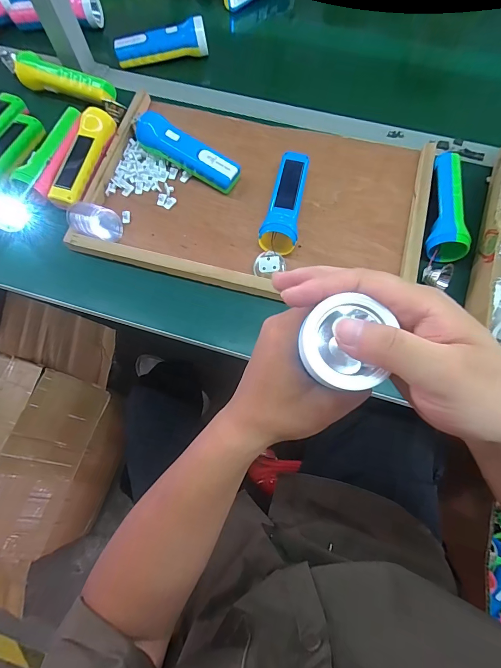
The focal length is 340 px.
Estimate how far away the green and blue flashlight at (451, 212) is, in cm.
47.6
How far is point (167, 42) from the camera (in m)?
0.580
